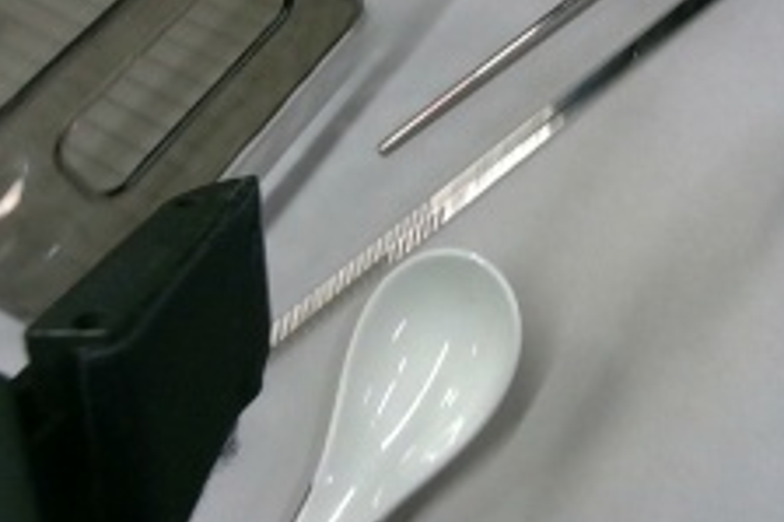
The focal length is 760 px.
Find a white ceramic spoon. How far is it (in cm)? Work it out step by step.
Location: (418, 383)
Edge pixels: (332, 405), (457, 451)
Size in pixels = √((457 - 332)² + (451 - 405)²) = 133 px
Actual size ≈ 3.4 cm
Distance from the camera = focal length × actual size / size in pixels = 760 × 3.4 / 133 = 19.4 cm
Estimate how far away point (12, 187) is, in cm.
17.2
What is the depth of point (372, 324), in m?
0.198
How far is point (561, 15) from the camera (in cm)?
26.8
